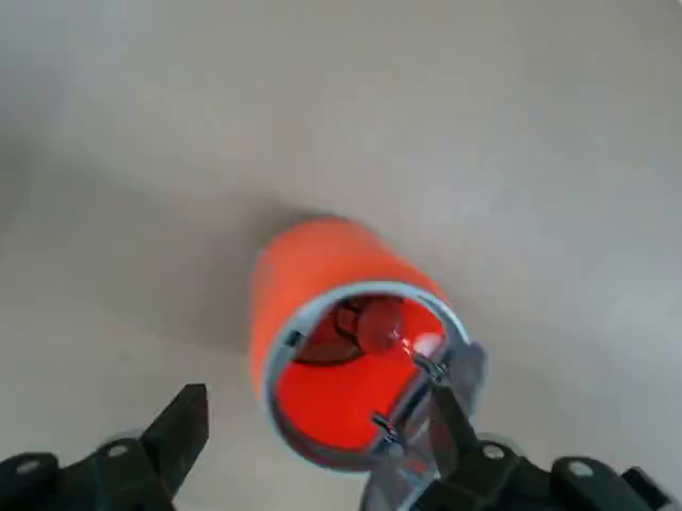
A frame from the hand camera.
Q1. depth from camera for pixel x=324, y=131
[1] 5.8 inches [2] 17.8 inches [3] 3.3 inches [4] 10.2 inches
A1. 2

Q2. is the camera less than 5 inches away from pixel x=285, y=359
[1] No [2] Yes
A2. 1

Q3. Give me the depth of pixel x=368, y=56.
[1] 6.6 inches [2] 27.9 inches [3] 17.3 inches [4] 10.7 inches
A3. 3

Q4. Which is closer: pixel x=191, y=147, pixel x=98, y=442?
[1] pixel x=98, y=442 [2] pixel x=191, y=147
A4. 2

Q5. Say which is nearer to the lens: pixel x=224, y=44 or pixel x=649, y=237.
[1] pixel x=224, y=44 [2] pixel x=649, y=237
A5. 1

